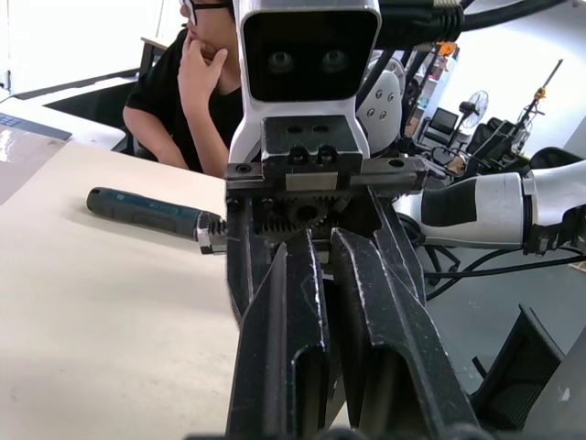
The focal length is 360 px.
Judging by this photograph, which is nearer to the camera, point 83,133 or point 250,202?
point 250,202

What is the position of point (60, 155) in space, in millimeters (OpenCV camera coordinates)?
(-367, -99, 570)

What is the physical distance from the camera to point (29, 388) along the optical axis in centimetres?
26.0

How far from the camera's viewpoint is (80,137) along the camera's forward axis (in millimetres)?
987

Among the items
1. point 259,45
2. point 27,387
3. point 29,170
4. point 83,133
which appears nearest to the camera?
point 259,45

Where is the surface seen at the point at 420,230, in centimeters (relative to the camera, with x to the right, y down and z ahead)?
(11.9, 1.2, 32.9)

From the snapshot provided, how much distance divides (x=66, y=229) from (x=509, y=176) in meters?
0.47

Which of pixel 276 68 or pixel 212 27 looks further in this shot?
pixel 212 27

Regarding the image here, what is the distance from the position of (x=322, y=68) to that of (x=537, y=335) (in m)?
0.57

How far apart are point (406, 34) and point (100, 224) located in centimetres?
43.4

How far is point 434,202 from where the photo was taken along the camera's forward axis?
328 mm

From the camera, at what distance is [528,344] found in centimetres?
53.4

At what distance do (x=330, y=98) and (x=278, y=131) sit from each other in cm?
2.6

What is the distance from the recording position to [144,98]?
3.179 feet

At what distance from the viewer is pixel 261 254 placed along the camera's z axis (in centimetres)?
11.2

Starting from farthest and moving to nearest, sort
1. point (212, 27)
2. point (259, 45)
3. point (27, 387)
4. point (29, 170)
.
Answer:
1. point (212, 27)
2. point (29, 170)
3. point (27, 387)
4. point (259, 45)

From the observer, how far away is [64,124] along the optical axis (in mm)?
1029

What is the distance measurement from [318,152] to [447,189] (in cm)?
24.9

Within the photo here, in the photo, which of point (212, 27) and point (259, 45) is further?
point (212, 27)

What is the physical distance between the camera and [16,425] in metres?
0.24

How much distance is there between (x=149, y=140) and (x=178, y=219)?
55.1cm

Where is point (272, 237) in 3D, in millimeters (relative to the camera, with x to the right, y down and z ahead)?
(-7, 8, 138)

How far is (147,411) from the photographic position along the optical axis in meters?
0.28
